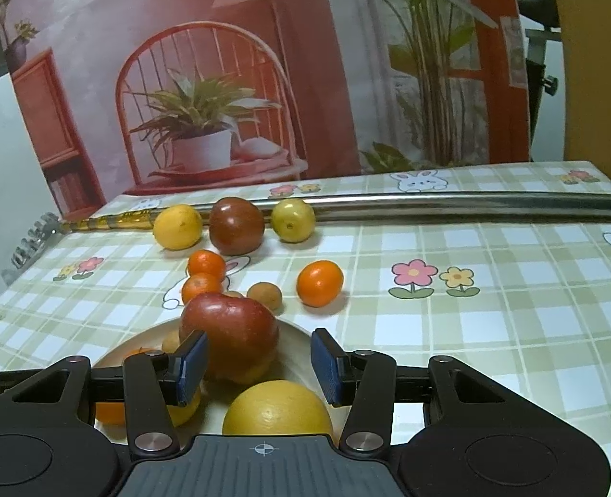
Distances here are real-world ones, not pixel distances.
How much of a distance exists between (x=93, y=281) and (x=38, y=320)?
8.9 centimetres

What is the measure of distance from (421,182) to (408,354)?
0.994ft

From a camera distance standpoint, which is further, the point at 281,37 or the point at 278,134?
the point at 278,134

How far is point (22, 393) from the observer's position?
5.9cm

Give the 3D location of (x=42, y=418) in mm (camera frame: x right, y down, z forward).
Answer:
(-51, 34, 51)

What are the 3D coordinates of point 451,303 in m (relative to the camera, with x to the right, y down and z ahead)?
(0.118, 0.043, 0.271)

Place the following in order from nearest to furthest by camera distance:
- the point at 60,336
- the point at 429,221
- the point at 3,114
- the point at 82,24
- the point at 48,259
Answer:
1. the point at 60,336
2. the point at 429,221
3. the point at 48,259
4. the point at 82,24
5. the point at 3,114

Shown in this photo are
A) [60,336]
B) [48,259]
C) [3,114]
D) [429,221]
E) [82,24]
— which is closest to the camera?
[60,336]

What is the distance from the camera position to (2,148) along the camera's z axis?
0.99 metres

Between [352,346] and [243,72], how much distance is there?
0.61 m

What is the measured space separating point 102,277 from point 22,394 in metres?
0.39

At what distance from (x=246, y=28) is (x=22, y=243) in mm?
669

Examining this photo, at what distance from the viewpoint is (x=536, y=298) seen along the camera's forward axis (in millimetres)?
251

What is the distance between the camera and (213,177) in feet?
2.59

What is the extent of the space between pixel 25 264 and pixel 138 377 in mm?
706

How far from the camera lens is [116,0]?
570 mm

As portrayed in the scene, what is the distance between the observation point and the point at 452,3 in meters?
0.53

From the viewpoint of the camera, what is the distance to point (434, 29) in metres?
0.56

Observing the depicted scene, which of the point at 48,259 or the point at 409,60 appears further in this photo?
the point at 409,60

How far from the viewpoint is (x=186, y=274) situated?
0.37 m

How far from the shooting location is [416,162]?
0.72 metres

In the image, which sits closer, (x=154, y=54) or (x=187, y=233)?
(x=187, y=233)

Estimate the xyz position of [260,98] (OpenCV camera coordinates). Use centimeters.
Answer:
(-8.5, -30.5, 68.8)
